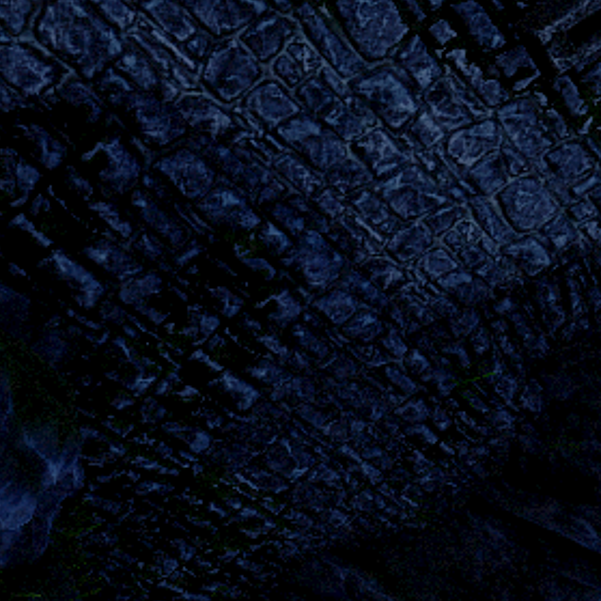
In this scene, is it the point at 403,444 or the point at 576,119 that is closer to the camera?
the point at 576,119

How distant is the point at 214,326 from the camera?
852cm

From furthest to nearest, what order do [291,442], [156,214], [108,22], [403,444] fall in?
[403,444] → [291,442] → [156,214] → [108,22]

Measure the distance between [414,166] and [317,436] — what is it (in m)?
4.65

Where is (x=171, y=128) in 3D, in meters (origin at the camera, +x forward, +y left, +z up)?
(6.71, 1.30, 1.74)

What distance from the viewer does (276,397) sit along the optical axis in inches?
390

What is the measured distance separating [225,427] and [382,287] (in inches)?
113

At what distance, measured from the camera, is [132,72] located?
244 inches

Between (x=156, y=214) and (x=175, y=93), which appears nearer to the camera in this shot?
(x=175, y=93)

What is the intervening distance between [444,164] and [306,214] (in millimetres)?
1638

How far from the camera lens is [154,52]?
611cm

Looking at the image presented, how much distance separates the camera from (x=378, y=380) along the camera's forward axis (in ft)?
34.4

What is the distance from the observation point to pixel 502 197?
8774 mm

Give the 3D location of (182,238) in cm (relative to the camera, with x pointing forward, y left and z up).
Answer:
(748, 131, 69)

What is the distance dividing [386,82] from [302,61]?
37.8 inches

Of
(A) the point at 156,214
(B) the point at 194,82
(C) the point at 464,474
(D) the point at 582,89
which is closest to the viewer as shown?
(B) the point at 194,82

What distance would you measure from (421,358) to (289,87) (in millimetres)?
4979

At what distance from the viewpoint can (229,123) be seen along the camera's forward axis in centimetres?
696

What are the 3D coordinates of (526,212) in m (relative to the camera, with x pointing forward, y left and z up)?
(9.07, -2.68, 1.16)

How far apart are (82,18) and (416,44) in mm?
3279

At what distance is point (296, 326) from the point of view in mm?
8993

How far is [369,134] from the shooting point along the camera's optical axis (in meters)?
7.53

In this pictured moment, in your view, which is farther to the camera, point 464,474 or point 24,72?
point 464,474
